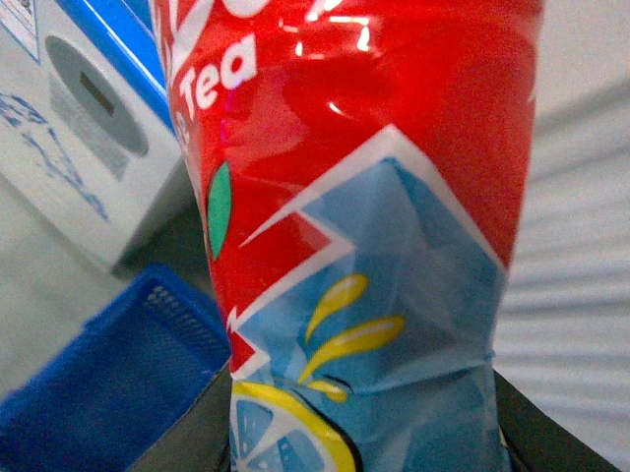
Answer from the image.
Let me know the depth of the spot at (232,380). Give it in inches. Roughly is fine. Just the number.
3

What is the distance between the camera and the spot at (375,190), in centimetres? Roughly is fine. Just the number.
6

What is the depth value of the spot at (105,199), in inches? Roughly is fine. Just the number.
16

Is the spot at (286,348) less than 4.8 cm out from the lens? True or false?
False.

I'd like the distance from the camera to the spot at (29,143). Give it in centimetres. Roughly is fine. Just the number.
46

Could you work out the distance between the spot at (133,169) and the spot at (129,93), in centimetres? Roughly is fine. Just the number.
8

